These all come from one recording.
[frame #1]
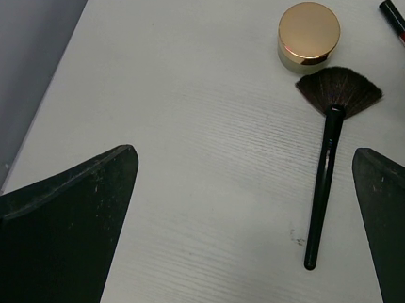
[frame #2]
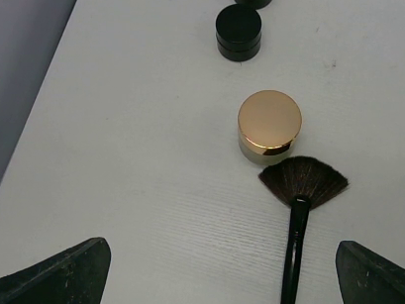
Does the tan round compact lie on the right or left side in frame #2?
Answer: Right
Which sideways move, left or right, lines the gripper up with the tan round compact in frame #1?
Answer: Right
